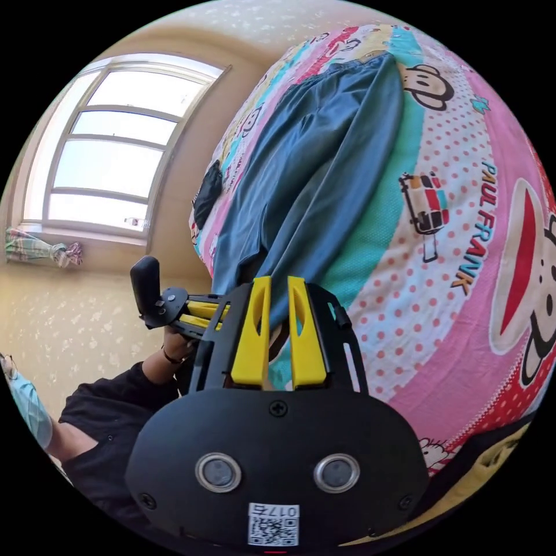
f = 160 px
Q1. From where the camera is, is the point at column 313, row 321 the more distant one compared to the point at column 362, row 315? (Y/N)
A1. N.

Q2. Looking at this photo, what's the depth of the point at column 233, row 284? Report lengths in centimetres.
A2. 32.2 cm.

Q3. How far away from the viewer does the point at column 258, row 348 sit? Report lengths in centimetres.
A3. 7.0 cm.

Q4. Identify the one closer to the camera: the point at column 407, row 376 or the point at column 343, row 261.
A4. The point at column 407, row 376.

Q5. How far away does the point at column 264, row 257 sit from the point where this was shot? Report lengths in centimetres.
A5. 28.5 cm.

Q6. Tell me the distance between the point at column 233, row 284 and the point at column 362, row 315. Report lengths in centimetres.
A6. 24.4 cm.

